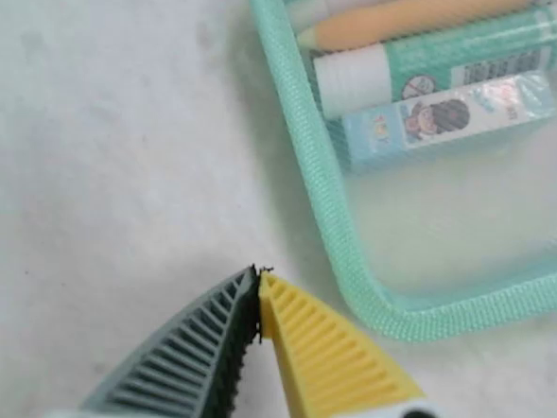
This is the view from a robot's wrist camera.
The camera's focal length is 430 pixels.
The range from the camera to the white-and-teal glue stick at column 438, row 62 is 13 centimeters.
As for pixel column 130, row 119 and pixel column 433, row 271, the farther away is pixel column 130, row 119.
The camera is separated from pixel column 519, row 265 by 14 centimeters.
